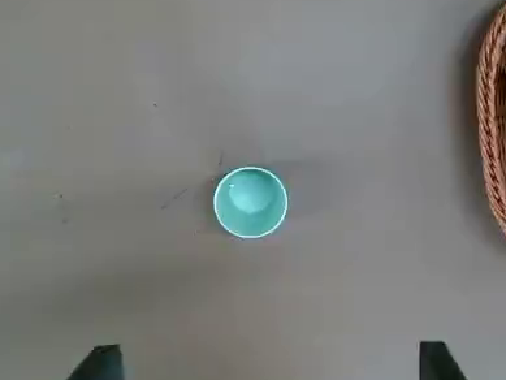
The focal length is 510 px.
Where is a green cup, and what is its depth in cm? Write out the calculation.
Position in the image: (251, 197)
Endpoints: (213, 203), (286, 203)
Size in the image = 286 - 213 = 73 px
Real size ≈ 8.7 cm
Distance = focal length * real size / size in the image = 510 * 8.7 / 73 = 60.8 cm
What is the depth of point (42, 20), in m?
0.574
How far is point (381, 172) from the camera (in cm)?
62.6
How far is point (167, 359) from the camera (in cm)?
63.1
